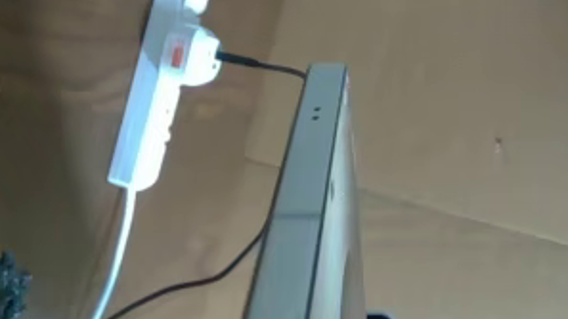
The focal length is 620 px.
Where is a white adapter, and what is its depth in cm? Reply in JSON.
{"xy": [180, 46], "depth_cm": 51.4}
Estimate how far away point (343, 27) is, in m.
0.939
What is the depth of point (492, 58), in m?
0.892
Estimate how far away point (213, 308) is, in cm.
93.6
